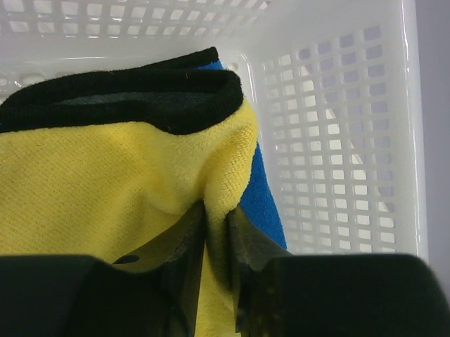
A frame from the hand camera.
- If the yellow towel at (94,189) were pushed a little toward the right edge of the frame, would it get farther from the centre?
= no
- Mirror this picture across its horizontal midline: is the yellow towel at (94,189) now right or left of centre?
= left
